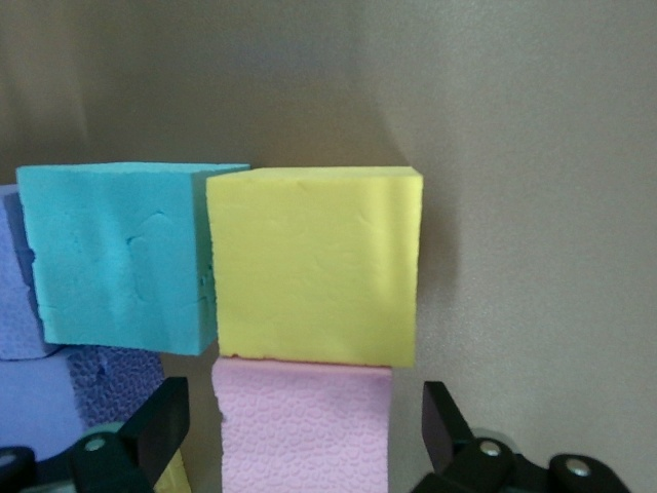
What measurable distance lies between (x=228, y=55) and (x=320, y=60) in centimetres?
3.9

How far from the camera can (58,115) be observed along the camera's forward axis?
178 mm

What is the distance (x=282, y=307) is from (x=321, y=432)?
0.144ft

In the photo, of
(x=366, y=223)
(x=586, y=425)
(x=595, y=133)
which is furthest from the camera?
(x=586, y=425)

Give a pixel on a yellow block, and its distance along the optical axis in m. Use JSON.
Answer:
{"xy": [313, 268], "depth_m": 0.119}

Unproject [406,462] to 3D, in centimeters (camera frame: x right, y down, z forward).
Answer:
(3.8, 10.8, 20.2)

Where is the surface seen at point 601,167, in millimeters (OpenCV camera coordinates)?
(107, -33, 157)

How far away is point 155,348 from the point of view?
13.3 centimetres

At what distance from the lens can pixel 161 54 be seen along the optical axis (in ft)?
0.544

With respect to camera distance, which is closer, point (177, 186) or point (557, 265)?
point (177, 186)

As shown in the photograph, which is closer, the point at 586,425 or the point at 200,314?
the point at 200,314

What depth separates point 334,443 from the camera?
12.9 centimetres

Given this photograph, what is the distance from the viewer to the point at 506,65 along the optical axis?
0.499 ft

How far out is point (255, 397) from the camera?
0.129 meters

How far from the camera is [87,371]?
0.150 meters

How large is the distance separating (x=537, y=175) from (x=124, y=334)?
0.546 ft

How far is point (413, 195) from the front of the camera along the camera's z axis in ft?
0.365

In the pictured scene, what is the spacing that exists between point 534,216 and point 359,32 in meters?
0.103
